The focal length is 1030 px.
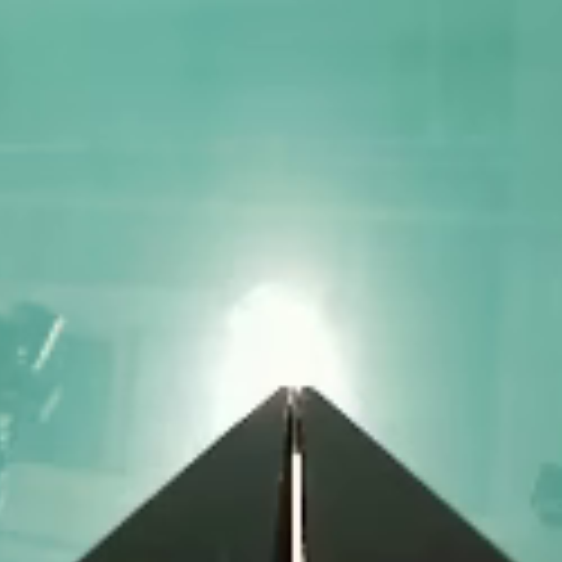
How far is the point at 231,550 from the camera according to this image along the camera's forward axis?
110 millimetres

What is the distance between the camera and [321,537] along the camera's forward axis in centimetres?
12.2

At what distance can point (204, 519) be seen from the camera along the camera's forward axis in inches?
4.61

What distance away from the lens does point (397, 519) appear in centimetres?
11.8

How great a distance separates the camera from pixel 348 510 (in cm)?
12.1

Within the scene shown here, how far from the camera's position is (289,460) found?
14.1 cm

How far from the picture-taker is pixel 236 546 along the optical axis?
11.1 centimetres

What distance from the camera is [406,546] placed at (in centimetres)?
11.1
